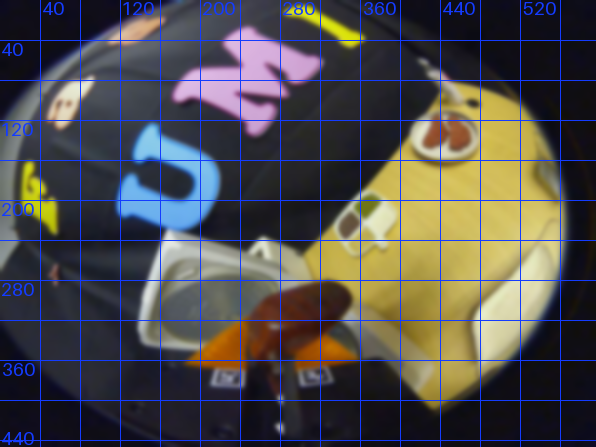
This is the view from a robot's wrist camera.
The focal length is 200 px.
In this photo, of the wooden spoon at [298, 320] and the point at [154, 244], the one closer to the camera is the wooden spoon at [298, 320].
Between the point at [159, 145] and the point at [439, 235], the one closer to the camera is the point at [439, 235].
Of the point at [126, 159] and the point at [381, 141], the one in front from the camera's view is the point at [126, 159].
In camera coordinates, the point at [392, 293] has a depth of 0.371 m.
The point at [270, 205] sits 0.611 m from the camera.
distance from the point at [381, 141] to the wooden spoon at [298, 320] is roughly 0.696 m
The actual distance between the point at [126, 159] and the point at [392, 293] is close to 0.791 m.
